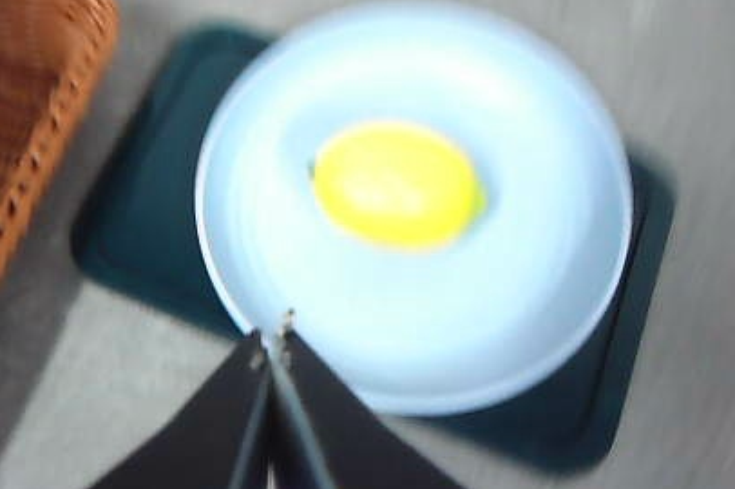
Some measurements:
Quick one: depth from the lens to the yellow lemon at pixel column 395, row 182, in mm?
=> The yellow lemon at pixel column 395, row 182 sits about 347 mm away.
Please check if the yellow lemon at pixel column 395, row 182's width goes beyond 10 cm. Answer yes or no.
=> No.
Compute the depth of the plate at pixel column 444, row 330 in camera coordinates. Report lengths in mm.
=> That's 369 mm.
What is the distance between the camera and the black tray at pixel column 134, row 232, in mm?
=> The black tray at pixel column 134, row 232 sits about 403 mm away.
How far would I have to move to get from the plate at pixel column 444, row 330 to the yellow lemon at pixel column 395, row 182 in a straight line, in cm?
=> 7.5 cm or so.
